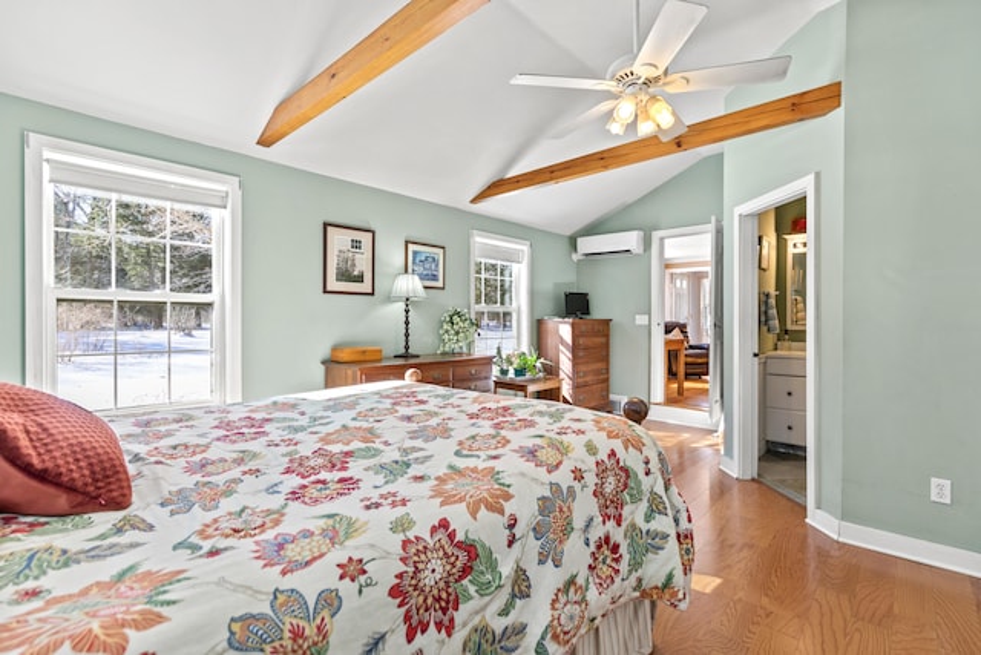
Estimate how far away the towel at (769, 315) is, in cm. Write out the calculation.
Edge pixels: (767, 290), (772, 334)
True span ≈ 38.1 cm
Apparent span = √((772 - 767)² + (334 - 290)²) = 44 px
Focal length ≈ 460 px
Distance = focal length · true span / apparent span = 460 · 38.1 / 44 = 398.3 cm
